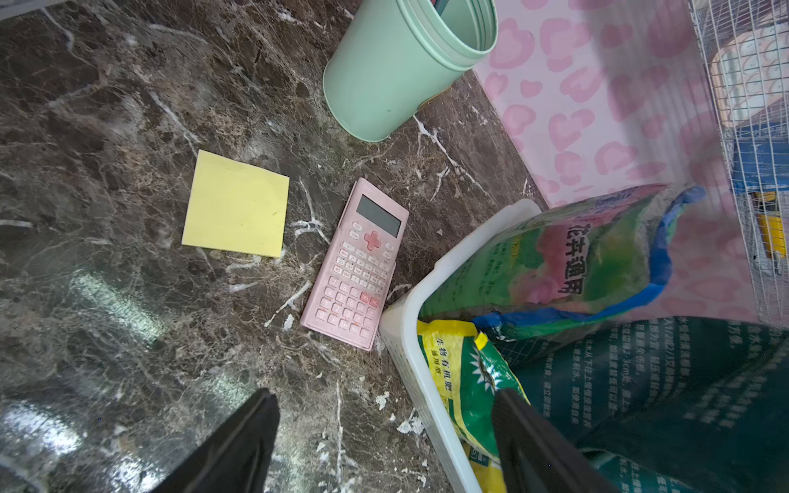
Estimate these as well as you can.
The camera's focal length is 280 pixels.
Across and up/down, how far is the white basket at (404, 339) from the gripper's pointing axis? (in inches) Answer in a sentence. To line the gripper up with the white basket at (404, 339) in its own frame, it should move 0.6 inches to the right and 2.6 inches down.
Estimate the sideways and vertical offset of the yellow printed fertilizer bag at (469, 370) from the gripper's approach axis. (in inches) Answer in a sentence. It's 2.5 inches to the right and 3.4 inches down.
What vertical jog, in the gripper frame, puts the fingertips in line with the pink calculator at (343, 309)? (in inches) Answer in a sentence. The gripper's vertical error to the pink calculator at (343, 309), expressed in its own frame, is 3.5 inches down.
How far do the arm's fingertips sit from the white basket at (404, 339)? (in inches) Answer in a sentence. The fingertips are 4.6 inches from the white basket.
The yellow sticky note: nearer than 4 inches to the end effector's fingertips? nope
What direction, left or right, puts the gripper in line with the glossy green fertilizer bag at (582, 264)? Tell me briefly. Easy: right.
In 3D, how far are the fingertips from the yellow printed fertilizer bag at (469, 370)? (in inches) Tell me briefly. Estimated at 5.5 inches.
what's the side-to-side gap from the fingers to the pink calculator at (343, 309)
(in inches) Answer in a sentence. It's 1.6 inches to the left.
